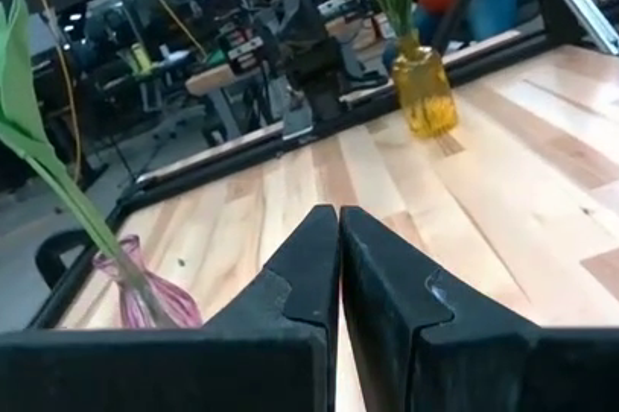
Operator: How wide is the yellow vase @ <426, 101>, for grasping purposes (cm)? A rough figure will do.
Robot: 6 cm
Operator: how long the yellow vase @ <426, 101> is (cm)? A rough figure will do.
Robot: 13 cm
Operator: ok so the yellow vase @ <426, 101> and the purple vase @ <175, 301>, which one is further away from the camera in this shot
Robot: The yellow vase
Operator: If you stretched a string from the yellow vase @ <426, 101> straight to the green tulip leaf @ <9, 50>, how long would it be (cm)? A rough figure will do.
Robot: 47 cm
